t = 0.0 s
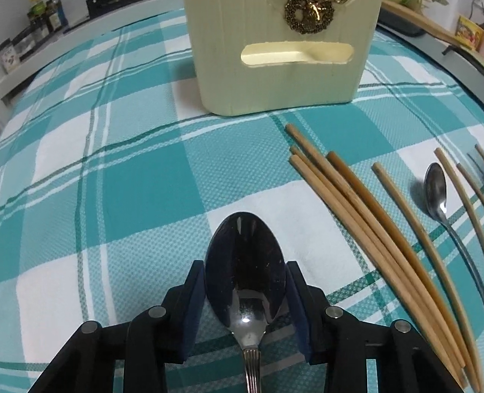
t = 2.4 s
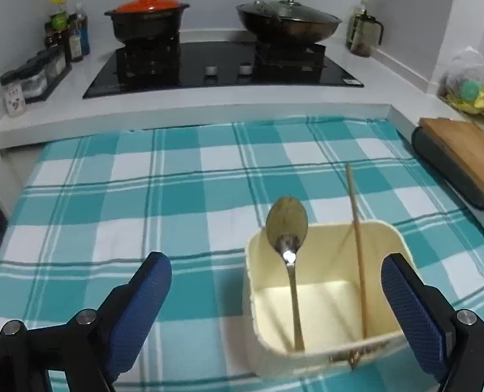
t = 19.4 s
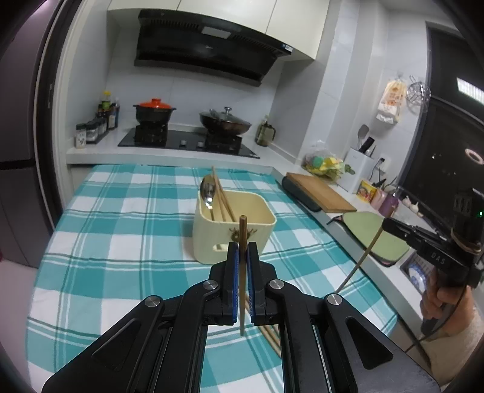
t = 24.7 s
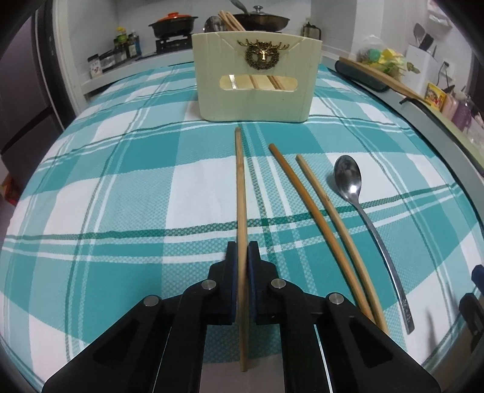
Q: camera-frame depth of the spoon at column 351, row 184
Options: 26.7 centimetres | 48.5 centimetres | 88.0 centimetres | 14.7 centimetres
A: 14.7 centimetres
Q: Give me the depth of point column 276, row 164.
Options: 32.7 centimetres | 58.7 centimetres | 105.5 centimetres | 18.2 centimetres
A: 18.2 centimetres
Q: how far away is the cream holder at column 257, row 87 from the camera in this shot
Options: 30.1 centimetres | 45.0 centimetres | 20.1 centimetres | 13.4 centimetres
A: 20.1 centimetres
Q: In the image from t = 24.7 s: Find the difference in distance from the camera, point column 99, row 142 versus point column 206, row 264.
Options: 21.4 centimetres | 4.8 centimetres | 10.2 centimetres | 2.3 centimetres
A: 10.2 centimetres
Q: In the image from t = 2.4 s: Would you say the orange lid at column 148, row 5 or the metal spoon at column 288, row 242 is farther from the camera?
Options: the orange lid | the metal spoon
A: the orange lid
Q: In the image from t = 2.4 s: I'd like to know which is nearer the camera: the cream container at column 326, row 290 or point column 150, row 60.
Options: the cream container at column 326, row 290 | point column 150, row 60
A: the cream container at column 326, row 290
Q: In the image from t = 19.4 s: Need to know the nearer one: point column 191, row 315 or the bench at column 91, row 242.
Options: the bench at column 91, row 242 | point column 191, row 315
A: point column 191, row 315
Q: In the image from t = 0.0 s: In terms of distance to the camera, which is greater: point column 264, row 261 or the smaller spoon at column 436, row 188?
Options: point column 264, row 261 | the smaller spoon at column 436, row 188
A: the smaller spoon at column 436, row 188
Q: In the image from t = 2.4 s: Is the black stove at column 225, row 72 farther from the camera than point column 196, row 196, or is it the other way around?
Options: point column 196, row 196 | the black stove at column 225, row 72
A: the black stove at column 225, row 72
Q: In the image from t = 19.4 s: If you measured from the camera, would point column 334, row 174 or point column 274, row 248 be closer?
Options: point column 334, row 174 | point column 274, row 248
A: point column 274, row 248
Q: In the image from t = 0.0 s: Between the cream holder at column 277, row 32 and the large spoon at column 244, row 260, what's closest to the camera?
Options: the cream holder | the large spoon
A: the large spoon
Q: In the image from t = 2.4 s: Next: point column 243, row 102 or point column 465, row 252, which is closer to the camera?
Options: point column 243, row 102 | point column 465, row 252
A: point column 465, row 252
